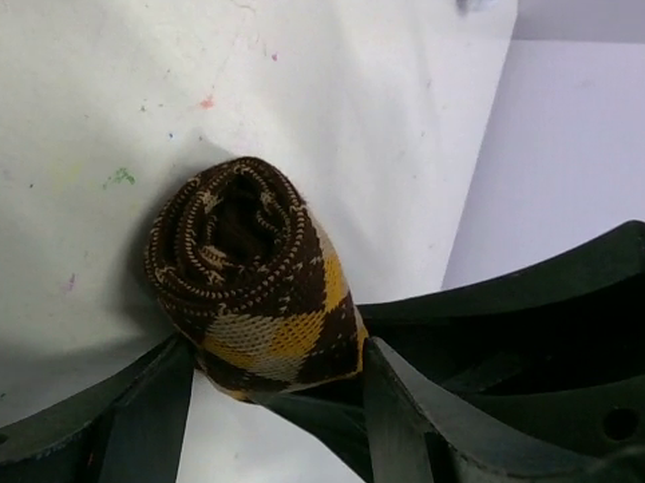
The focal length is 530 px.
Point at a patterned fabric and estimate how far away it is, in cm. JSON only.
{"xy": [242, 268], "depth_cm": 12.6}
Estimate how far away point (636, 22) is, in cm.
62.0
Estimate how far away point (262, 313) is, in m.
0.117
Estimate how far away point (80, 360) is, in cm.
13.4
